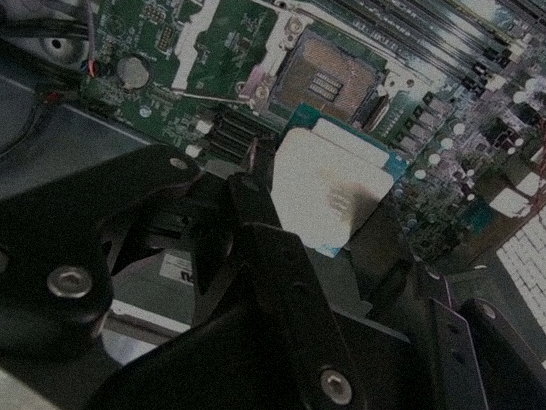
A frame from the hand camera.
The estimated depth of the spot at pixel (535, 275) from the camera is 9.7 in.
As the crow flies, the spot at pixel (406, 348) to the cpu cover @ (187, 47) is 7.0 in.
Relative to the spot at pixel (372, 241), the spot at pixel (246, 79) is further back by 4.8 in.
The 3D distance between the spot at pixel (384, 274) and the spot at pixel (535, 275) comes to 7.1 in.
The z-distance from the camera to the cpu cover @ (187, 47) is 8.1 in.
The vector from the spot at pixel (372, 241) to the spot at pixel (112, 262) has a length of 3.5 in.
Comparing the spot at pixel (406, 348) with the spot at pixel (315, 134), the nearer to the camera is the spot at pixel (406, 348).
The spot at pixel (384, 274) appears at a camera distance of 5.0 in.
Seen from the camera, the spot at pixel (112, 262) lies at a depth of 3.6 in.
